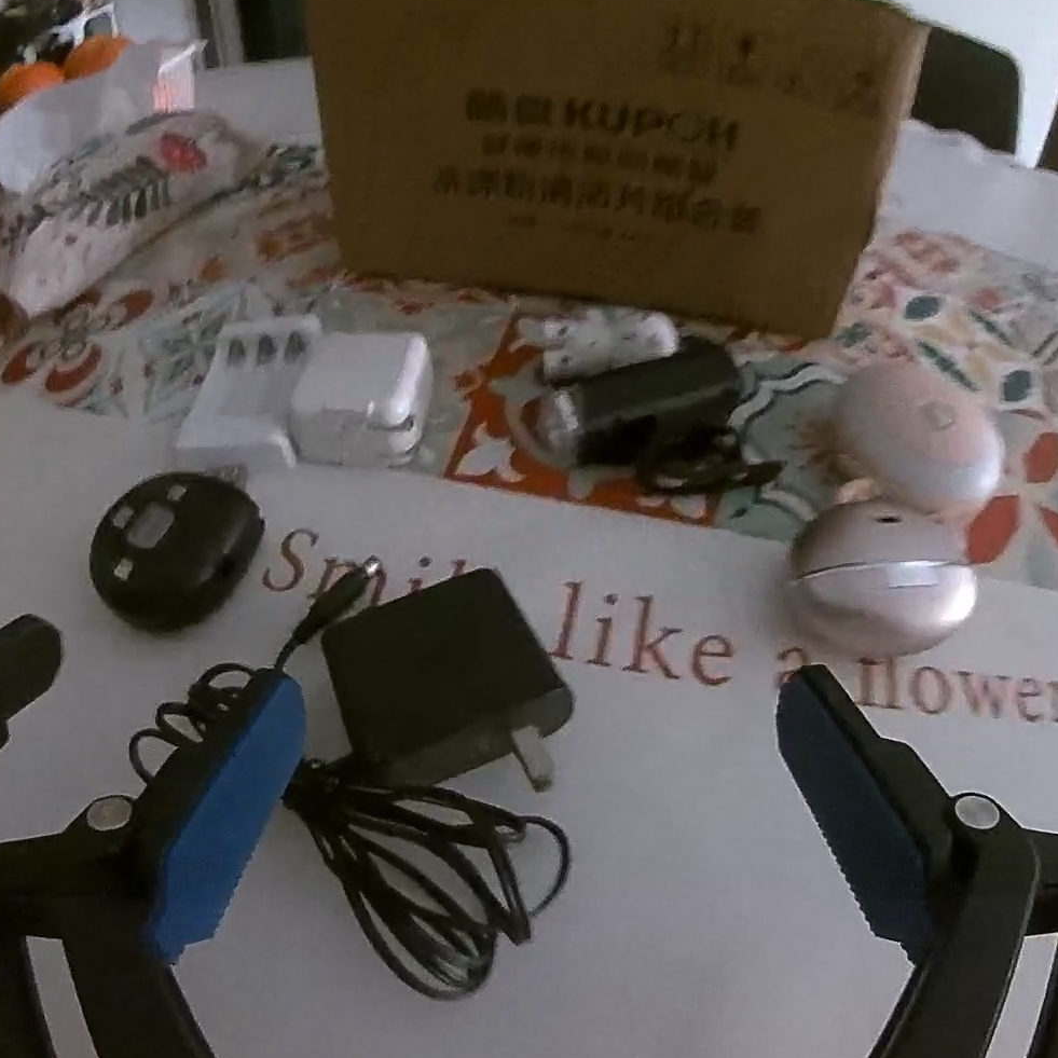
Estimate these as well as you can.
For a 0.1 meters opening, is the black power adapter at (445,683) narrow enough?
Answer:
yes
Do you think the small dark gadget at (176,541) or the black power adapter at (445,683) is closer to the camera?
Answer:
the black power adapter
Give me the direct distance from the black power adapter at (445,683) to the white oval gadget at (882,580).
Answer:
about 0.119 meters
